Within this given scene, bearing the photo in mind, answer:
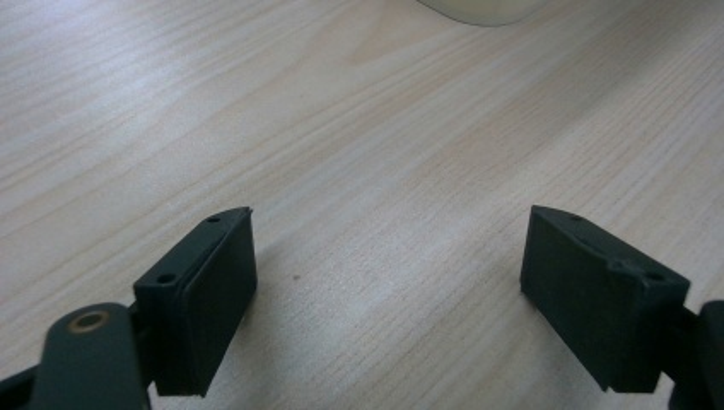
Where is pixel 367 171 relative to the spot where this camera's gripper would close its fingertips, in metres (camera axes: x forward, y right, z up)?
(0.010, -0.008, 0.019)

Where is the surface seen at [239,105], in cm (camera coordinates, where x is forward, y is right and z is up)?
(13.7, -4.5, 3.7)

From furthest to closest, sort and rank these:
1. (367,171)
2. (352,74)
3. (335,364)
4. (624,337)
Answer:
(352,74)
(367,171)
(335,364)
(624,337)

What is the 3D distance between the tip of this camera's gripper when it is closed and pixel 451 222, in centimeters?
1.8

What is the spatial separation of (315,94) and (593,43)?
4.78 inches

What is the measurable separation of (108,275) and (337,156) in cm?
7.7

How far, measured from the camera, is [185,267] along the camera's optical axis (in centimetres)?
6.4

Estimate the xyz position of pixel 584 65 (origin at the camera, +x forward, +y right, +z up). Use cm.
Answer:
(15.1, 9.1, 5.7)

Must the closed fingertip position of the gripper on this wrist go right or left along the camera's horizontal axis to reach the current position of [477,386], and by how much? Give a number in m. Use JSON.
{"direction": "right", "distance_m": 0.019}

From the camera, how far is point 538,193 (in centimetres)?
12.0

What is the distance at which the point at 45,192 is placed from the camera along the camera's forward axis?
0.12 meters

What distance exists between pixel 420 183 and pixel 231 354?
0.07m

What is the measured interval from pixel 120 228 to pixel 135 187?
0.01 meters

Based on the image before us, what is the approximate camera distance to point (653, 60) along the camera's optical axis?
0.15 m

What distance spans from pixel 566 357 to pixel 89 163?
156mm

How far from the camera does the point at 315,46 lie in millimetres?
153

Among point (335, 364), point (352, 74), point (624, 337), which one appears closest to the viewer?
point (624, 337)

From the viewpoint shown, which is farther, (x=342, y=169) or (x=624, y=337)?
(x=342, y=169)

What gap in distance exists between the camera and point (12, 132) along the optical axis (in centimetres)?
12.8

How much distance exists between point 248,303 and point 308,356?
21 millimetres

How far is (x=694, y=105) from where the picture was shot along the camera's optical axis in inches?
5.54

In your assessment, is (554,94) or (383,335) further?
(554,94)

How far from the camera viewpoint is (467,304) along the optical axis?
102mm

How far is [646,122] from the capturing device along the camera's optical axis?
136mm

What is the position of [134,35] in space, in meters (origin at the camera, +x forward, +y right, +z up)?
(0.155, -0.096, 0.072)

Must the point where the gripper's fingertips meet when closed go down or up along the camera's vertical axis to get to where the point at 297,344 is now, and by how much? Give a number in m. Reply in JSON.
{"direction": "down", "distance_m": 0.029}

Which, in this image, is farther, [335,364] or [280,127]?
[280,127]
